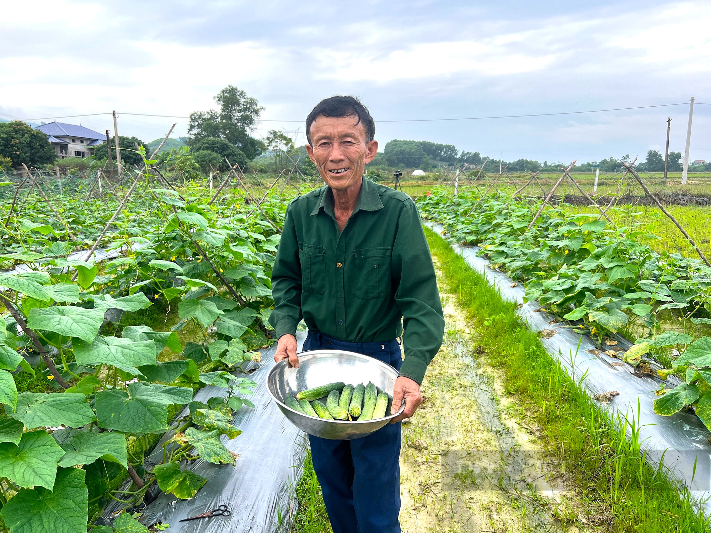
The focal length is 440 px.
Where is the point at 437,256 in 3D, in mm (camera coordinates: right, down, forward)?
(1668, -214, 8984)

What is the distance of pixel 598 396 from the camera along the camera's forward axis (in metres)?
3.07

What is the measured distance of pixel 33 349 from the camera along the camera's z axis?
3398 mm

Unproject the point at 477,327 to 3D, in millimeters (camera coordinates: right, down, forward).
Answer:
(1391, 697, 4992)

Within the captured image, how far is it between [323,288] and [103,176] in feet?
36.1

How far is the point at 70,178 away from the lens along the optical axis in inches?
626

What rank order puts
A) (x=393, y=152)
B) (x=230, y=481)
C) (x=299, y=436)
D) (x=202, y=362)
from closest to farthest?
1. (x=230, y=481)
2. (x=299, y=436)
3. (x=202, y=362)
4. (x=393, y=152)

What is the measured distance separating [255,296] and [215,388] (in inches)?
43.4

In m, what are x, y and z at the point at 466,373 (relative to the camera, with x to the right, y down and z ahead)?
(1.02, 0.99, 4.05)

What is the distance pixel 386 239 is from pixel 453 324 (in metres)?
3.61

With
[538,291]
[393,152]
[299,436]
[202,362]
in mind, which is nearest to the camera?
[299,436]

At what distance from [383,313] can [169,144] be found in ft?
151

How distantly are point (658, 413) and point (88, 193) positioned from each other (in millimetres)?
12216

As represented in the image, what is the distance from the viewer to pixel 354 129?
180 cm

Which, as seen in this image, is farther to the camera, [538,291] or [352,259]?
[538,291]

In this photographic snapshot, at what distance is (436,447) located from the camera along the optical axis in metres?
3.05

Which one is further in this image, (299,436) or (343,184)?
(299,436)

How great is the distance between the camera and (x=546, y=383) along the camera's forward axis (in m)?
3.46

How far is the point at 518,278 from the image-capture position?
6078 mm

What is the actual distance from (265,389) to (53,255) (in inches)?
90.0

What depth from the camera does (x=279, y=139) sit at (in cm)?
3581

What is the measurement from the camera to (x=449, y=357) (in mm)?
4379

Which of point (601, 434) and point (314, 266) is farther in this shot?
point (601, 434)
